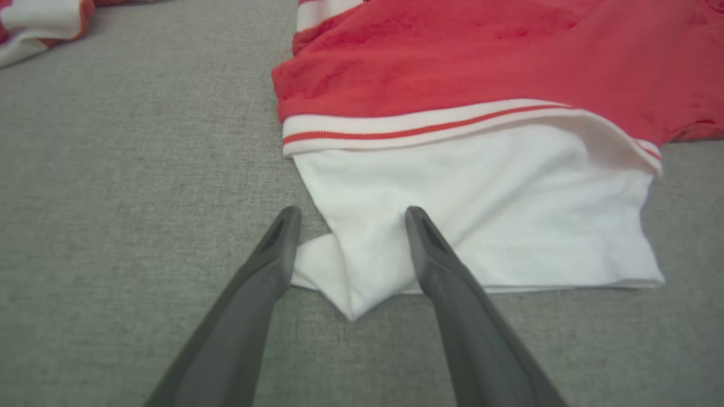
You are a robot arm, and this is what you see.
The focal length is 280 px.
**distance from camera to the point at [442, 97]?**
Maybe 13.0 cm.

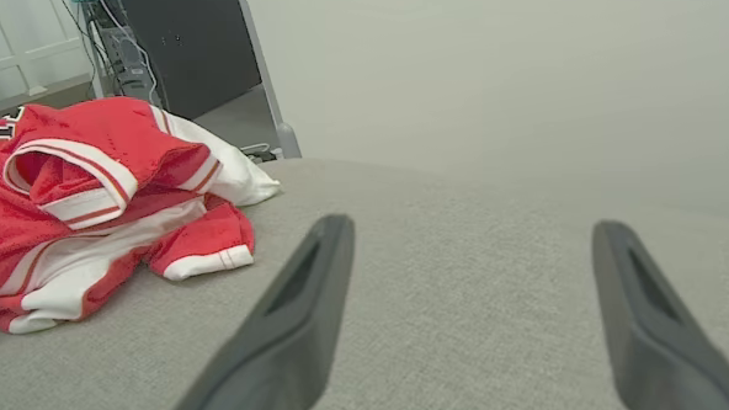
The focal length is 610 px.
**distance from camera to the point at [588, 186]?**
Maybe 73.2 cm.

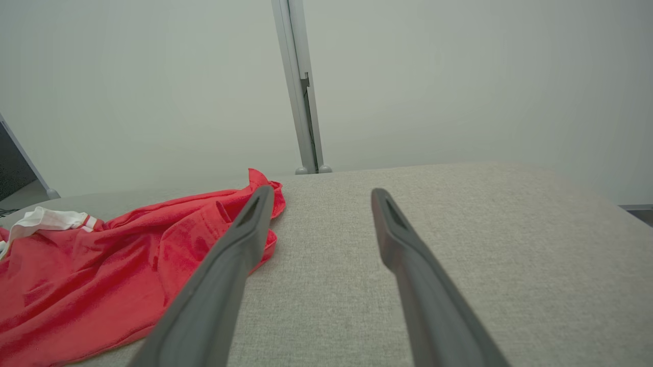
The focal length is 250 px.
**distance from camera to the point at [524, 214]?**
Maybe 27.3 cm.

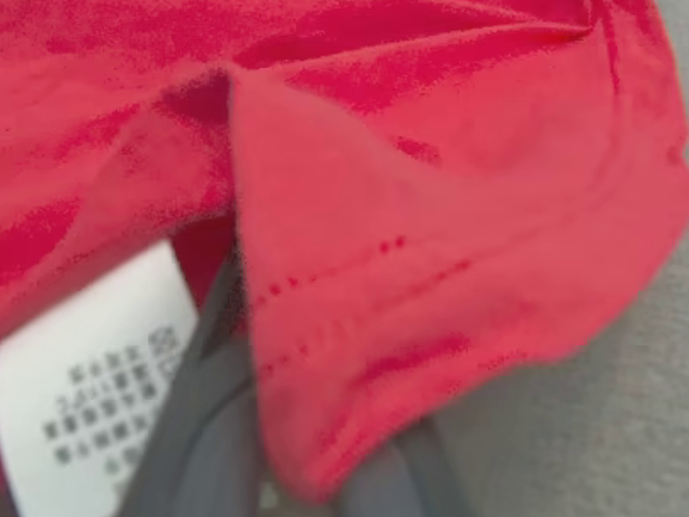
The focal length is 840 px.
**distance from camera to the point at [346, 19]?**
Maybe 25.5 cm.

